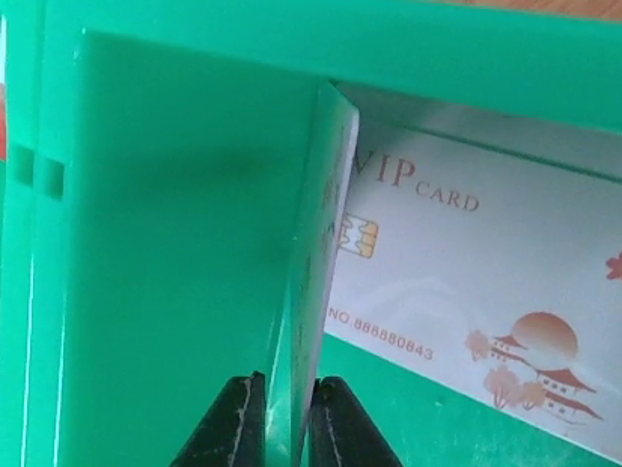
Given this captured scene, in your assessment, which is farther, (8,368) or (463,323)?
(463,323)

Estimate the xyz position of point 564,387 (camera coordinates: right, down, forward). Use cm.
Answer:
(5.2, 3.1, 12.5)

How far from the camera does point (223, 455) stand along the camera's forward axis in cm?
6.9

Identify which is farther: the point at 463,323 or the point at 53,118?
the point at 463,323

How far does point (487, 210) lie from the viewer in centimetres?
12.5

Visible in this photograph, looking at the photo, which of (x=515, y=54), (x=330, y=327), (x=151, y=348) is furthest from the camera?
(x=330, y=327)

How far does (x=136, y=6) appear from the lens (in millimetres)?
80

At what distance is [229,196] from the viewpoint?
129 millimetres

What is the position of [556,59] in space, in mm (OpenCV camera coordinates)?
(24, -17, 57)

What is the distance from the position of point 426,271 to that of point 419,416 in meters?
0.045

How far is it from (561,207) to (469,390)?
4.6 centimetres

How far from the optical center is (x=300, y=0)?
68mm

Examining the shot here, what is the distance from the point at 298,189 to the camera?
0.151 metres

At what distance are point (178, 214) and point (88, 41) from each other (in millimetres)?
40

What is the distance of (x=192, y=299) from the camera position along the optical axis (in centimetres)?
12.9

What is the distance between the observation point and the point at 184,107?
0.107 m

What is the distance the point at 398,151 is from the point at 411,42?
6.9 centimetres
